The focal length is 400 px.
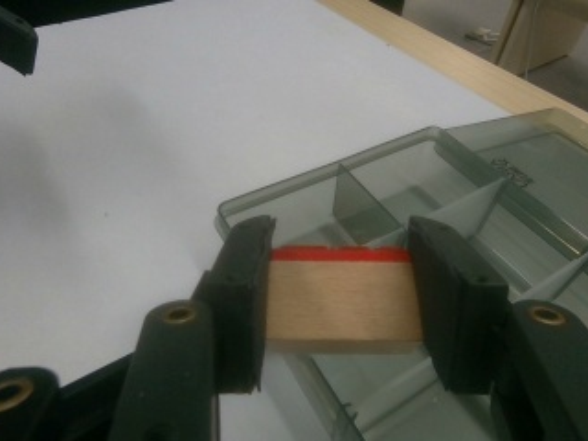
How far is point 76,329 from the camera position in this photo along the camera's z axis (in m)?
0.18

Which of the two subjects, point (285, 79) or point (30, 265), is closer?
point (30, 265)

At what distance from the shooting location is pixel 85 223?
22.3cm

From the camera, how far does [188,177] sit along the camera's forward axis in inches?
9.83

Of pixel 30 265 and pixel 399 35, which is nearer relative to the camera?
pixel 30 265

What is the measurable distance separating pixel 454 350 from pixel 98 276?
182mm

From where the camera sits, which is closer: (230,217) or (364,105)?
(230,217)

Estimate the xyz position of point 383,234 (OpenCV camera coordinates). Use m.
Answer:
(0.041, 0.006, 0.184)

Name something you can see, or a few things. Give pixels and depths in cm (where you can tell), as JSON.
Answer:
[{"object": "wooden block", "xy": [342, 300], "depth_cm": 8.1}, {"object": "smoky clear compartment box", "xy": [469, 195]}]

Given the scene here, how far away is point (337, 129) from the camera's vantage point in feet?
0.94

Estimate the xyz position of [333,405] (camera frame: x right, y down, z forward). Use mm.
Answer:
(12, 57, 122)

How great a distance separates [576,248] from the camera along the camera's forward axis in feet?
0.55

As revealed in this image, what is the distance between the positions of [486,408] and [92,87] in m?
0.33

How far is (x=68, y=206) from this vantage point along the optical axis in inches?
9.11

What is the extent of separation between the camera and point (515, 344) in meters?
0.06

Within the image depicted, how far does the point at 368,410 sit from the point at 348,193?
0.10 meters

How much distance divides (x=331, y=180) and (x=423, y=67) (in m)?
0.21

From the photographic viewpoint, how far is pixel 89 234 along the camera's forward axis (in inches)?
8.59
